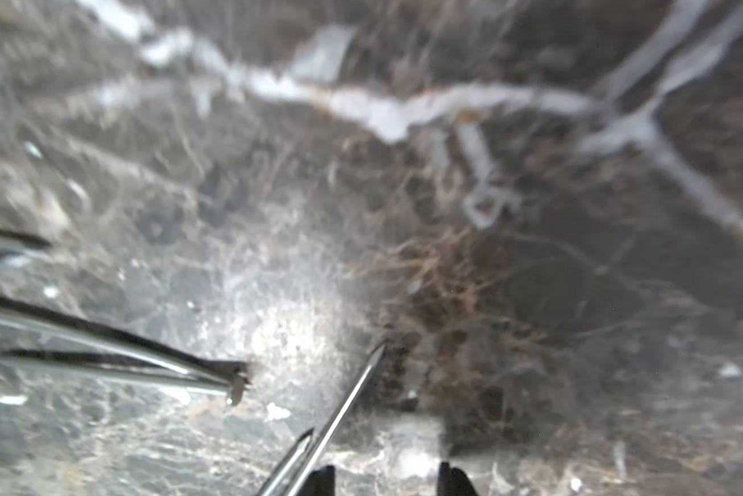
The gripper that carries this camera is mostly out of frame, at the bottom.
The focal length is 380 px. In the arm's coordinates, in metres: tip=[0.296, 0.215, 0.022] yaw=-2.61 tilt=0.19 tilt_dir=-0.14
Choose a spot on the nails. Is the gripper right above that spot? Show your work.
Nails: at (349, 392)
Spot straight below the gripper: (389, 449)
Offset right in the image ≈ -0.011 m
Offset up in the image ≈ 0.017 m
Image right, in the arm's axes = (cos(yaw), sin(yaw)) = (cos(-2.61), sin(-2.61)) = (-0.862, -0.507)
Image up, in the arm's axes = (-sin(yaw), cos(yaw)) = (0.507, -0.862)
Move = offset right * image right + offset up * image up = -0.011 * (-0.862, -0.507) + 0.017 * (0.507, -0.862) = (0.018, -0.009) m
New position = tip + move = (0.296, 0.215) + (0.018, -0.009) = (0.314, 0.206) m
Distance to move = sqrt(0.018^2 + (-0.009)^2) = 0.02012 m
Lined up (within 0.02 m)? 0.02012 >= 0.02, so no
